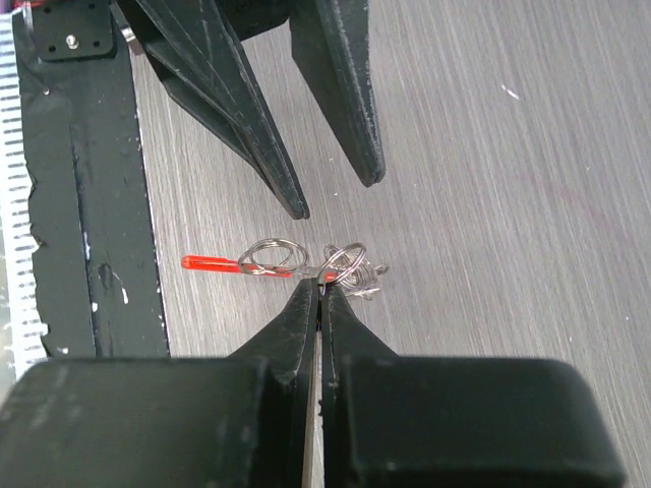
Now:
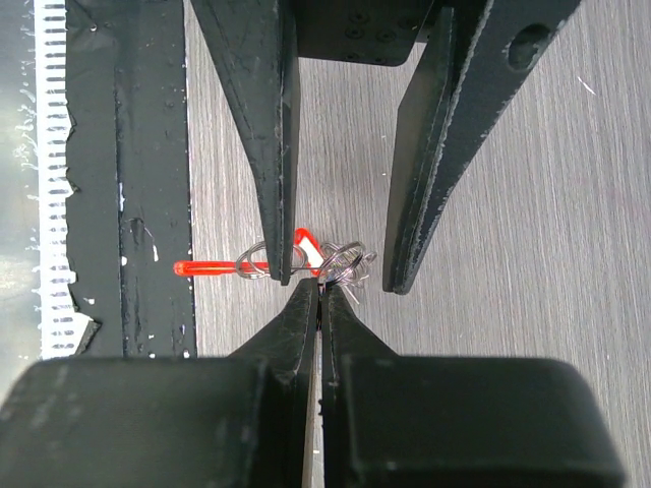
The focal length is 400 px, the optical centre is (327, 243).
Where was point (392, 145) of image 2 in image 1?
[340, 167]
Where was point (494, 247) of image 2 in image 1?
[449, 249]
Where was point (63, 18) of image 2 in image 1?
[17, 86]
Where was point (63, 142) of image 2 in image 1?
[25, 201]
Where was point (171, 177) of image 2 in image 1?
[133, 221]
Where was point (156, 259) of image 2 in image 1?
[126, 301]
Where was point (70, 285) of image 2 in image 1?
[43, 337]
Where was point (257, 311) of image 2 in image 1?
[230, 339]
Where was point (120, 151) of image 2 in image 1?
[82, 203]
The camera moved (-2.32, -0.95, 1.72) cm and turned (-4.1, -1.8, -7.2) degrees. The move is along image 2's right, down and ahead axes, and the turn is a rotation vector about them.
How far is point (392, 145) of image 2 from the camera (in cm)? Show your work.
Match in image 1: (340, 167)
Lens distortion: small
With the camera's turn undone = (340, 167) rotated by (4.1, 1.8, 7.2) degrees = (364, 140)
Parallax in x = 364 - 392 = -28 px
Pixels from centre = 364 - 327 = 37 px
Depth = (focal length · move right - pixels from centre · move ahead) / parallax = (400 · (-2.32) - 37 · 1.72) / (-28) = (-928 - 63.64) / (-28) = -991.64 / (-28) = 35.4 cm
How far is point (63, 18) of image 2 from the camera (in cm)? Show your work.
Match in image 1: (17, 86)
Lens distortion: small
With the camera's turn undone = (17, 86) rotated by (4.1, 1.8, 7.2) degrees = (50, 18)
Parallax in x = 50 - 63 = -13 px
Pixels from centre = 50 - 327 = -277 px
Depth = (focal length · move right - pixels from centre · move ahead) / parallax = (400 · (-2.32) - (-277) · 1.72) / (-13) = (-928 - (-476.44)) / (-13) = -451.56 / (-13) = 34.7 cm
